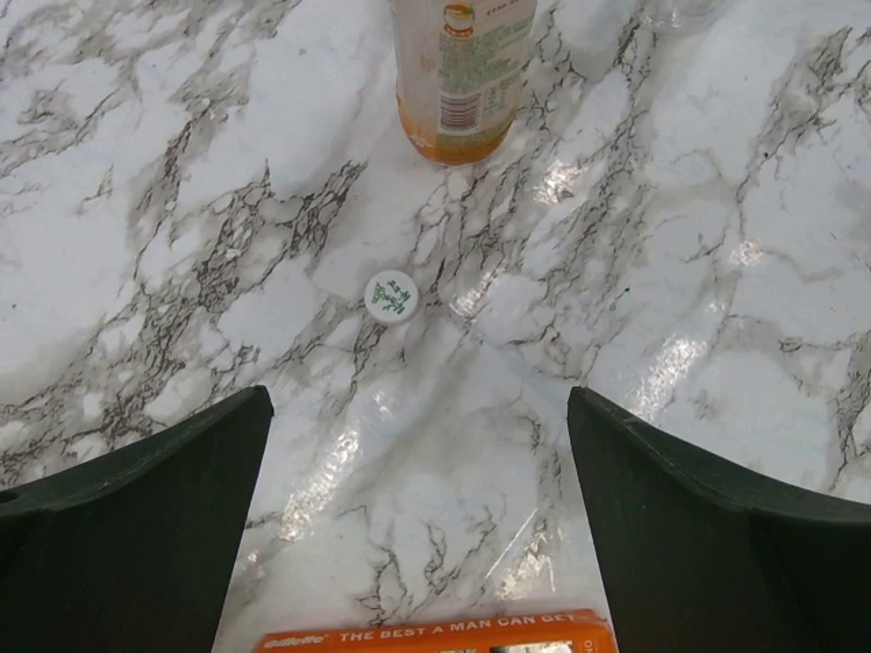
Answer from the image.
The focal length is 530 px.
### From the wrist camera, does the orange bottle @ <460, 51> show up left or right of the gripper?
Right.

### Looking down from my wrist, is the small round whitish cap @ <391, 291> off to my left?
Yes.

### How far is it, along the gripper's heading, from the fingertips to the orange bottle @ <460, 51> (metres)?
0.13 metres.

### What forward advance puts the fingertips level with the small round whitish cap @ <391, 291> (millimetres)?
120 millimetres.

